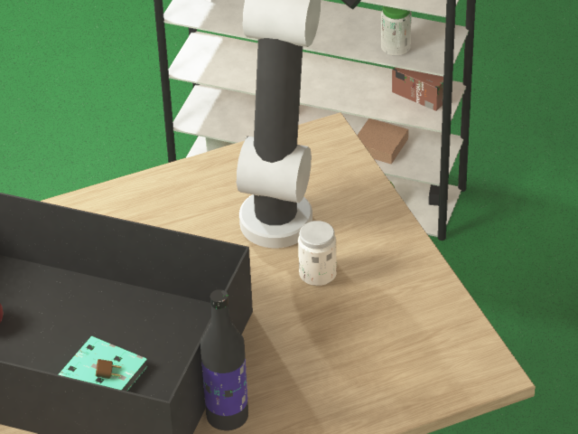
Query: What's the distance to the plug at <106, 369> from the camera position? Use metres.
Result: About 3.46 metres from the camera.
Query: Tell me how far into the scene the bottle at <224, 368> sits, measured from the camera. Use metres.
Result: 3.29 metres, roughly.
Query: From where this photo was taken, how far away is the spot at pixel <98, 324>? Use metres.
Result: Approximately 3.60 metres.
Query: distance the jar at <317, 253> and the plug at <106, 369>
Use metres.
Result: Around 0.46 metres, point to point.
